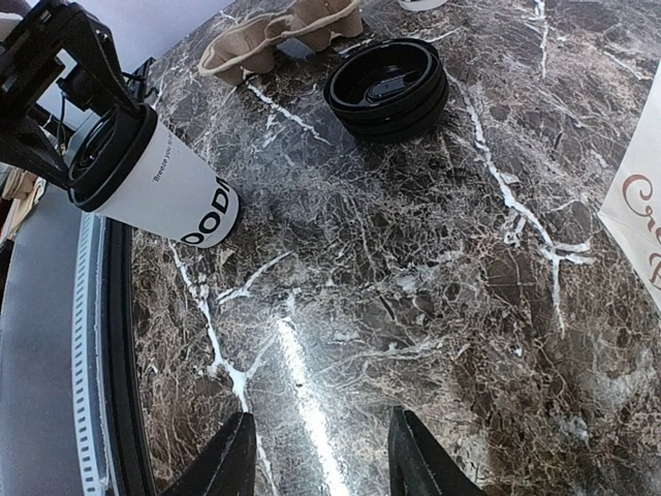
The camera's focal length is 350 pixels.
**Out of point column 166, row 26 and point column 551, row 63, which one is the farther away?**
Point column 166, row 26, it's more distant.

**Camera-to-point column 556, row 91 range?**
I'd say 21.0 cm.

**Looking at this photo, what's the depth of point column 437, row 371?**
It's about 17.9 cm away.

**Check whether the distance from the camera to point column 199, row 443 is below 55 cm. (Y/N)**
Y

**i need the depth for point column 327, row 145**
About 28.3 cm.

**Tell me the distance from the viewpoint to point column 240, row 211.**
It's roughly 29.7 cm from the lens.

